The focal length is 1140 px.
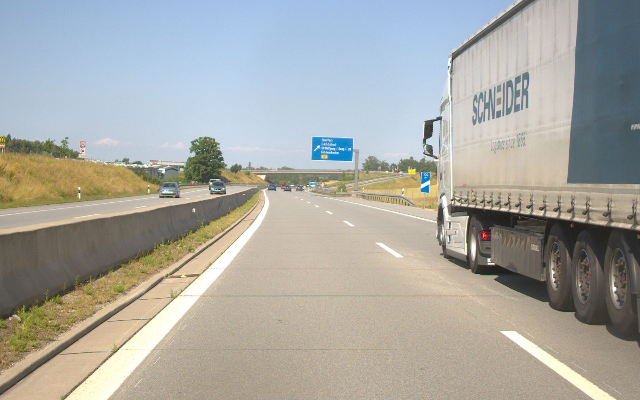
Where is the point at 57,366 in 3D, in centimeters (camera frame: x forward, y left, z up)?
(982, 224, -146)

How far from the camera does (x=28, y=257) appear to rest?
1325cm

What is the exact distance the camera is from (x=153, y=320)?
12845mm

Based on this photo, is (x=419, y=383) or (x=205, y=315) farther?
(x=205, y=315)

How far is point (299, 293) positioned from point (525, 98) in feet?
13.5

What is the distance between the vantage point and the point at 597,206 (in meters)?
11.8

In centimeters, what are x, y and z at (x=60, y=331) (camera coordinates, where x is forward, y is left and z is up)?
(1125, 253, -133)

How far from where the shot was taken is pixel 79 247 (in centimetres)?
1613

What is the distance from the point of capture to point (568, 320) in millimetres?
12845

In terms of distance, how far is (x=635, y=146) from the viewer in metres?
10.5

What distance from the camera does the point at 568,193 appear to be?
43.0ft

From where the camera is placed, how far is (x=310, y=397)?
8.17m

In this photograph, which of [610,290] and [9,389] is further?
[610,290]

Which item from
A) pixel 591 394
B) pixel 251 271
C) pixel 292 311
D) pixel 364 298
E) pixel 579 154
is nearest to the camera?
pixel 591 394

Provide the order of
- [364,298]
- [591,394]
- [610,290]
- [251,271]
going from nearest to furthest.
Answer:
[591,394] → [610,290] → [364,298] → [251,271]

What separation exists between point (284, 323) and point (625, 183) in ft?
13.0

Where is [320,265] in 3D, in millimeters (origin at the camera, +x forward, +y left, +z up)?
(21007, -50, -1271)

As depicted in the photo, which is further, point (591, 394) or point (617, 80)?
point (617, 80)

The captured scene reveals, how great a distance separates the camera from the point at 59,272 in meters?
14.6

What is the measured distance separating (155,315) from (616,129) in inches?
224

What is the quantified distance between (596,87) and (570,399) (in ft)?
16.1

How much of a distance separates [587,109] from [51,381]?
21.3 feet

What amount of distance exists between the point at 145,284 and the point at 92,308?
3469 millimetres
